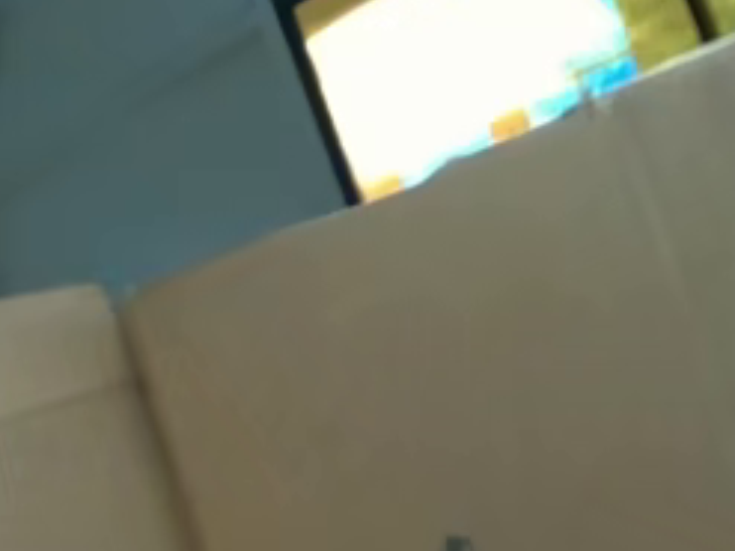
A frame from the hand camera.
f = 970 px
Input: What's the camera's distance to the spot at pixel [129, 180]? Roughly is fine. Don't use digits.
Output: Three hundred fifty centimetres.
Input: Depth to the spot at pixel [441, 96], please. Roughly is fine. Don't use digits.
Output: Two hundred eighty-five centimetres.
Input: Estimate the camera's range to the spot at pixel [424, 430]. Roughly is fine. Don't use digits.
Output: One hundred one centimetres.
Input: In this picture, how far from the camera is the spot at pixel [25, 99]? Roughly is fine. Don't use digits.
Output: Three hundred seventy-four centimetres.
Input: How far is the spot at pixel [150, 180] from me, looking through this camera? Roughly is fine. Don't use digits.
Output: Three hundred forty-five centimetres.
Input: Where along the depth axis is the spot at pixel [397, 58], counting from the camera? Roughly is fine. Don't use digits.
Output: Two hundred ninety-one centimetres.
